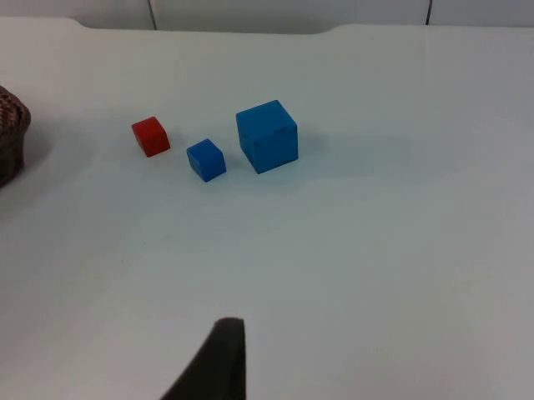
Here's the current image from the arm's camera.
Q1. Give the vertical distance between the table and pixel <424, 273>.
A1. It's 0 mm up.

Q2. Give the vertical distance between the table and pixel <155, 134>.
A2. Its height is 26 mm.

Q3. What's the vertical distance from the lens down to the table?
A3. The camera is at 387 mm.

